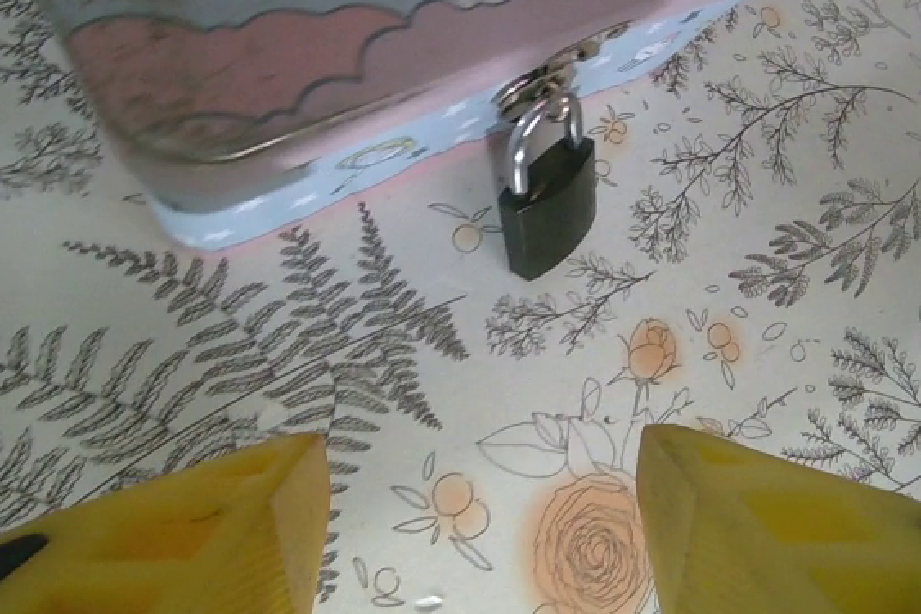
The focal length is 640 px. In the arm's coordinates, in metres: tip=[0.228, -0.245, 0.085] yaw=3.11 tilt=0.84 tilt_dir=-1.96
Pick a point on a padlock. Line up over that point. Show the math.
Padlock: at (548, 203)
Spot straight below the gripper: (378, 455)
Error right in the picture ≈ 0.034 m
Error up in the picture ≈ 0.059 m
Picture right, in the arm's axes = (cos(yaw), sin(yaw)) = (cos(3.11), sin(3.11)) = (-1.000, 0.032)
Picture up, in the arm's axes = (-sin(yaw), cos(yaw)) = (-0.032, -1.000)
Move = error right × picture right + error up × picture up = 0.034 × (-1.000, 0.032) + 0.059 × (-0.032, -1.000) = (-0.036, -0.058) m
New position = tip + move = (0.228, -0.245) + (-0.036, -0.058) = (0.192, -0.303) m
Distance to move = √((-0.036)² + (-0.058)²) = 0.068 m
Lined up before the move (within 0.02 m)? 0.068 ≥ 0.02, so no
